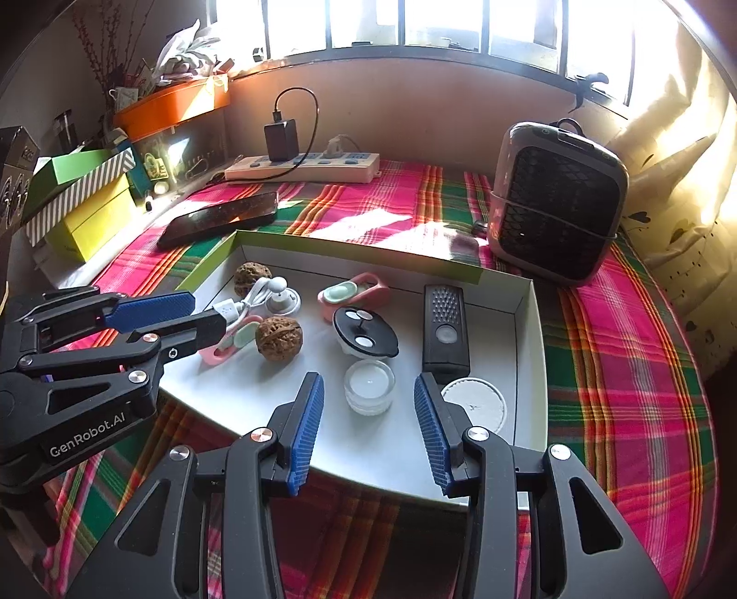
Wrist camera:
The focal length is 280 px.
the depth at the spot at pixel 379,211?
Approximately 0.303 metres.
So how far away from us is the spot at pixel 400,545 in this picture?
0.100 metres, roughly.
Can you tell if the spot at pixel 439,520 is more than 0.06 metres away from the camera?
yes
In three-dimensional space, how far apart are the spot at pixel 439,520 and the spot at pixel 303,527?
Just about 0.067 metres.
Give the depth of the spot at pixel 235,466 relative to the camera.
Looks like 0.062 metres.
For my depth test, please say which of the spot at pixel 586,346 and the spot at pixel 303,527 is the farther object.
The spot at pixel 586,346 is the more distant one.
